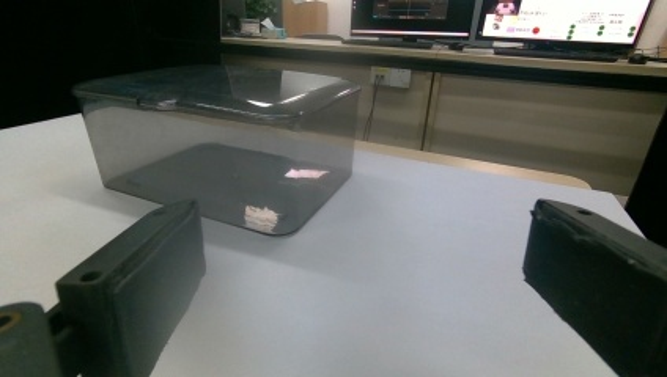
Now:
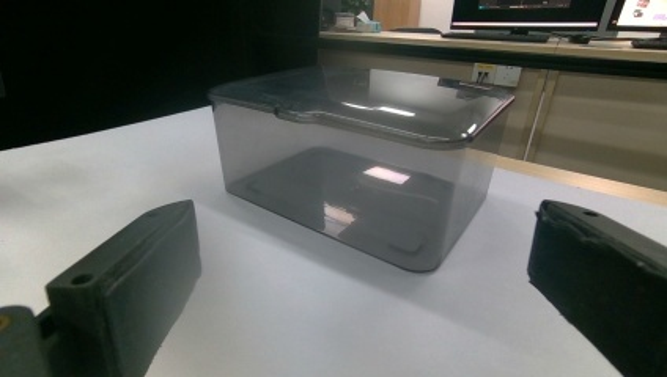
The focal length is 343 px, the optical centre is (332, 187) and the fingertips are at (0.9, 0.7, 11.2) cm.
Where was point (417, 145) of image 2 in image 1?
[260, 123]
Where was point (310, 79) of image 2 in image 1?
[181, 75]
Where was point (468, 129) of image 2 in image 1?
[306, 108]
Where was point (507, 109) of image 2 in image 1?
[354, 94]
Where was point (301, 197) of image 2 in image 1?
[178, 185]
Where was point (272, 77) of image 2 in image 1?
[145, 74]
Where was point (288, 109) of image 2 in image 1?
[149, 99]
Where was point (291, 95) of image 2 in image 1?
[155, 87]
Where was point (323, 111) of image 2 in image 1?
[180, 100]
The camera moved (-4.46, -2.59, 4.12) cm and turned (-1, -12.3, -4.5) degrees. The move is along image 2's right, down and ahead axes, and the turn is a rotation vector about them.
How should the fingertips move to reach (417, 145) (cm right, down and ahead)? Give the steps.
Match in image 1: (260, 123)
Lens distortion: small
Without the rotation = (260, 123) rotated by (1, 12.3, 4.5) degrees = (340, 116)
Shift in x = 340 - 417 = -77 px
Pixels from centre = 340 - 332 = 8 px
Depth = (focal length * move right - pixels from centre * move ahead) / shift = (343 * (-4.46) - 8 * 4.12) / (-77) = (-1529.78 - 32.96) / (-77) = -1562.74 / (-77) = 20.3 cm
Right of the camera = (x - centre x) * depth / focal length = (417 - 332) * 20.3 / 343 = 5.0 cm
Down from the camera = (y - centre y) * depth / focal length = (145 - 187) * 20.3 / 343 = -2.5 cm
From the fingertips = (right, down, depth) - fingertips = (5.0, -2.5, 20.3) - (0.9, 0.7, 11.2) = (4.1, -3.2, 9.1) cm
Between the fingers? no
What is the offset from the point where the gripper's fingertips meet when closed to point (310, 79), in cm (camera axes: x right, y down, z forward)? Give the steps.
Match in image 1: (181, 75)
Lens distortion: small
Without the rotation = (181, 75) rotated by (1, 12.3, 4.5) degrees = (270, 68)
Shift in x = 270 - 310 = -40 px
Pixels from centre = 270 - 332 = -62 px
Depth = (focal length * move right - pixels from centre * move ahead) / shift = (343 * (-4.46) - (-62) * 4.12) / (-40) = (-1529.78 - (-255.44)) / (-40) = -1274.34 / (-40) = 31.9 cm
Right of the camera = (x - centre x) * depth / focal length = (310 - 332) * 31.9 / 343 = -2.0 cm
Down from the camera = (y - centre y) * depth / focal length = (79 - 187) * 31.9 / 343 = -10.0 cm
From the fingertips = (right, down, depth) - fingertips = (-2.0, -10.0, 31.9) - (0.9, 0.7, 11.2) = (-2.9, -10.7, 20.7) cm
Between the fingers? no
